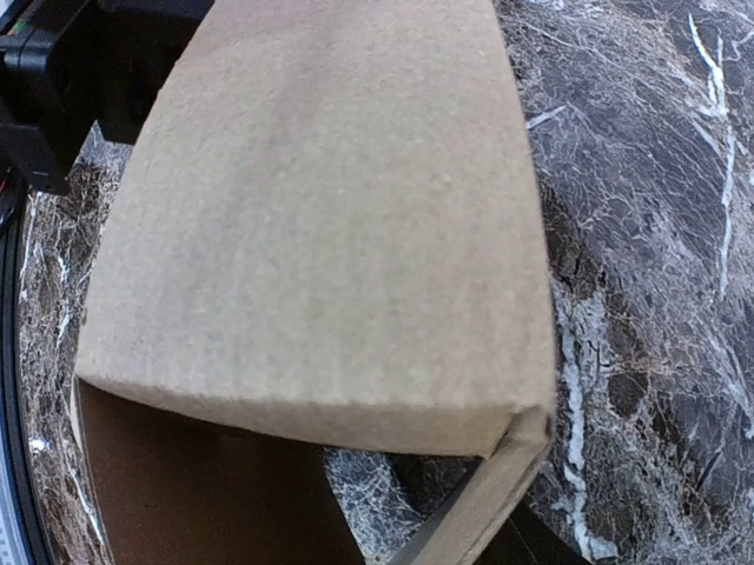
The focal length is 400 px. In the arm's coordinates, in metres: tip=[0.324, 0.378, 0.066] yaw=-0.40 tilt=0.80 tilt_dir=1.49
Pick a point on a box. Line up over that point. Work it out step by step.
Box: at (385, 338)
Where the gripper would land: (409, 461)
Error right in the image ≈ 0.022 m (as if seen from straight overhead; perspective puts the point's pixel left of the landing spot)
Error up in the image ≈ 0.029 m
Image right, in the arm's axes = (cos(yaw), sin(yaw)) = (cos(-0.40), sin(-0.40)) = (0.921, -0.389)
Image up, in the arm's axes = (-sin(yaw), cos(yaw)) = (0.389, 0.921)
Move = error right × image right + error up × image up = 0.022 × (0.921, -0.389) + 0.029 × (0.389, 0.921) = (0.032, 0.018) m
Goal = tip + move = (0.324, 0.378) + (0.032, 0.018) = (0.356, 0.396) m
Length of the move = √(0.032² + 0.018²) = 0.037 m
Lined up before moving (within 0.02 m)? 0.037 ≥ 0.02, so no
